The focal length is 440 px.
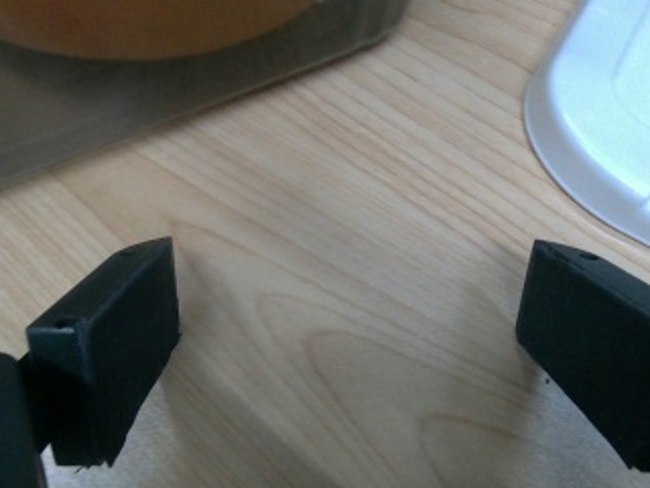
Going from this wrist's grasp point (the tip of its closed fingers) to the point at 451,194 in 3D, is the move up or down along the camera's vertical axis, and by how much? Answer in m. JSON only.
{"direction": "up", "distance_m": 0.020}

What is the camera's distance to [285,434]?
0.091 metres

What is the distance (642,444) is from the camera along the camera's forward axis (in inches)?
2.55

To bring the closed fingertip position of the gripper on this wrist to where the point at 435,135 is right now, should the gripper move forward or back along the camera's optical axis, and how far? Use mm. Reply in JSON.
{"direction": "forward", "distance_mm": 18}

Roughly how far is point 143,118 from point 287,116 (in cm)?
4.2

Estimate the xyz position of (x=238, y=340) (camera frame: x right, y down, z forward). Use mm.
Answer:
(-20, 22, 100)

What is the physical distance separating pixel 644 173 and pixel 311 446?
0.339 ft

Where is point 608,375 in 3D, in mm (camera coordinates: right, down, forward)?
(44, 20, 70)

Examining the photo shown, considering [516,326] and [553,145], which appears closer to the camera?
[516,326]

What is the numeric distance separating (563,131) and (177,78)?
105 mm

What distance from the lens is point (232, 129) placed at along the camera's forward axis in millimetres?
128

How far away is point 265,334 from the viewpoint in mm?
101

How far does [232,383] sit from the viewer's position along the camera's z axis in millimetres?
95

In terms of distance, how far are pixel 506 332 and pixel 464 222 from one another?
30mm

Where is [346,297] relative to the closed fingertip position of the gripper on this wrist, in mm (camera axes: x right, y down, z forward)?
(2, 6, -7)

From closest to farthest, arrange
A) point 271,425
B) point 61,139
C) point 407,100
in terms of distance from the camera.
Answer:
point 271,425 < point 61,139 < point 407,100

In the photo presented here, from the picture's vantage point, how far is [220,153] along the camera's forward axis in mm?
124

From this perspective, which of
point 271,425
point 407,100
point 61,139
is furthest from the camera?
point 407,100

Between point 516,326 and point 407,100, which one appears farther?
point 407,100

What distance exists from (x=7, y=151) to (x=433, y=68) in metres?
0.127

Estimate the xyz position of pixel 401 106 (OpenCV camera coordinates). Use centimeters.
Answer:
(2.3, -4.2, 13.5)

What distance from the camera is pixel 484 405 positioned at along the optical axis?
0.096 metres

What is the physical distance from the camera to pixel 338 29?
13.3 centimetres

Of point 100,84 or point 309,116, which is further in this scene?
point 309,116

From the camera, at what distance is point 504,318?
0.345ft

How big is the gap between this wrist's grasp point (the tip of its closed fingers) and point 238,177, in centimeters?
3.7

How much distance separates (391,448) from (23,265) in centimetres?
9.7
